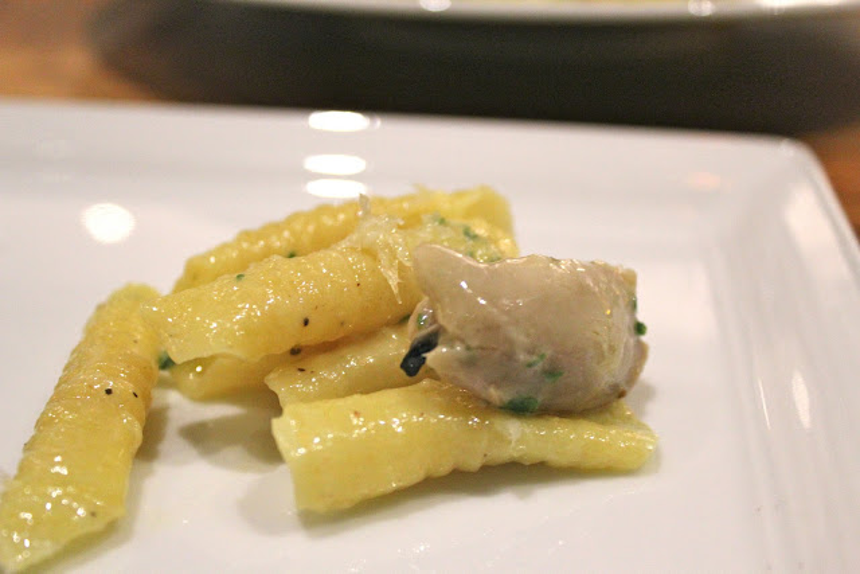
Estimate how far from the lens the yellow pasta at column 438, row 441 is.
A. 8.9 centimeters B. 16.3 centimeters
B. 16.3 centimeters
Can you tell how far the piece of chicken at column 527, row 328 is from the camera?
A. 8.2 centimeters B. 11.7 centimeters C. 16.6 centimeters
C. 16.6 centimeters
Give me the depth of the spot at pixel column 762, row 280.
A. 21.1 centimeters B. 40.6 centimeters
A. 21.1 centimeters
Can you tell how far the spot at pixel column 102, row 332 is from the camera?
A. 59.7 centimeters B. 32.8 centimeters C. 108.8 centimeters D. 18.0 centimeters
D. 18.0 centimeters
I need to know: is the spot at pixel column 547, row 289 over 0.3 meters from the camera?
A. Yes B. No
B. No
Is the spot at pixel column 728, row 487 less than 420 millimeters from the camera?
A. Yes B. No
A. Yes
